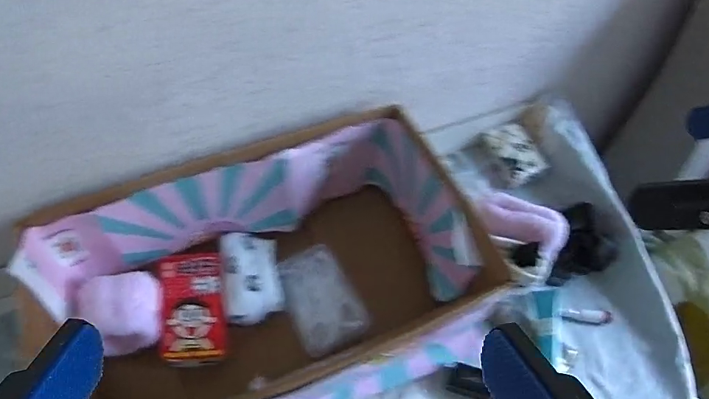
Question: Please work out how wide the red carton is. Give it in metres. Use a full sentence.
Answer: The real width of the red carton is roughly 0.051 meters.

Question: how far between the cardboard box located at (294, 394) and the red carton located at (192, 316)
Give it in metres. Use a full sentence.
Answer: The 3D distance between the cardboard box and the red carton comes to 0.118 meters.

